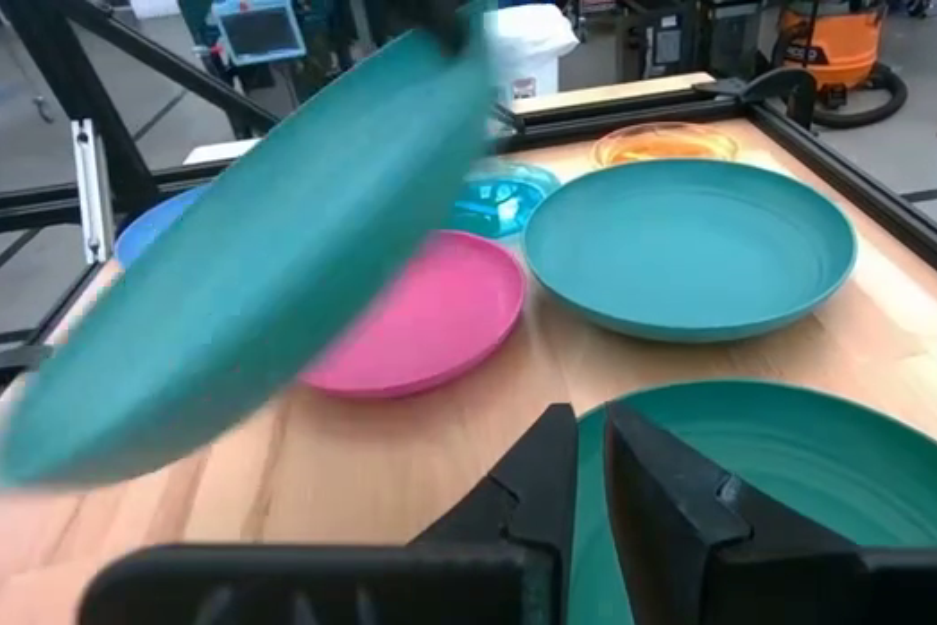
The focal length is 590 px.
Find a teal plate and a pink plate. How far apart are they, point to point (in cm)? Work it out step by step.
Teal plate: at (696, 249), depth ≈ 48.3 cm
Pink plate: at (438, 323), depth ≈ 43.8 cm
Difference in the image plane ≈ 21.5 cm
Depth difference = 48.3 − 43.8 = 4.5 cm
Straight-line distance = √(difference in the image plane² + depth difference²) = √(21.5² + 4.5²) = 22.0 cm
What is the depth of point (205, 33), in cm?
226.0
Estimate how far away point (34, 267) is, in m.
2.343
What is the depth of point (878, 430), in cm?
30.1
